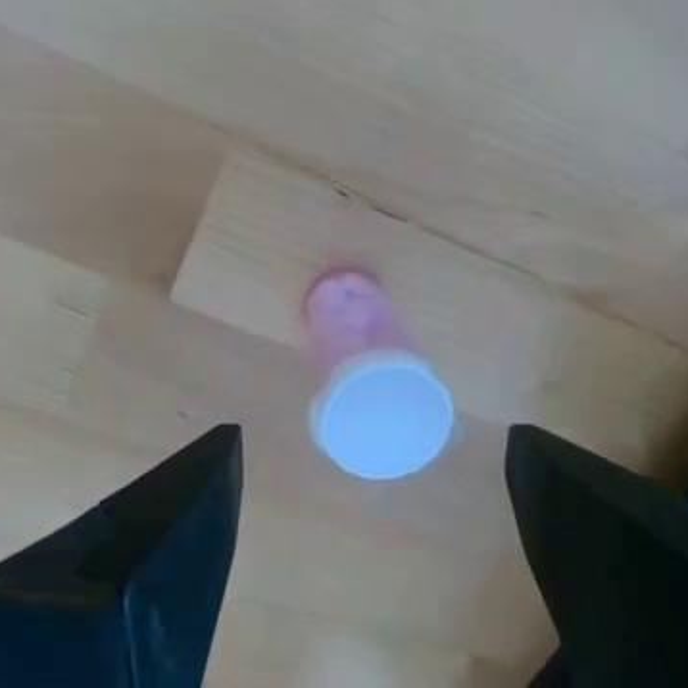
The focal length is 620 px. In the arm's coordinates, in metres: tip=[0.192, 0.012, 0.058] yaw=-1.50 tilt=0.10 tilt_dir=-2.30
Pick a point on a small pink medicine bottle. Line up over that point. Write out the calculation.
Small pink medicine bottle: pixel (383, 406)
Going straight down, the gripper lands at: (380, 410)
Offset right in the picture ~ 0.000 m
Offset up in the picture ~ 0.001 m
Picture right, in the arm's axes = (cos(yaw), sin(yaw)) = (cos(-1.50), sin(-1.50)) = (0.071, -0.997)
Picture up, in the arm's axes = (-sin(yaw), cos(yaw)) = (0.997, 0.071)
Move = offset right * picture right + offset up * picture up = 0.000 * (0.071, -0.997) + 0.001 * (0.997, 0.071) = (0.001, 0.000) m
New position = tip + move = (0.192, 0.012) + (0.001, 0.000) = (0.193, 0.012) m
Distance to move = sqrt(0.001**2 + 0.000**2) = 0.001 m
Lined up before the move (within 0.02 m)? 0.001 < 0.02, so yes
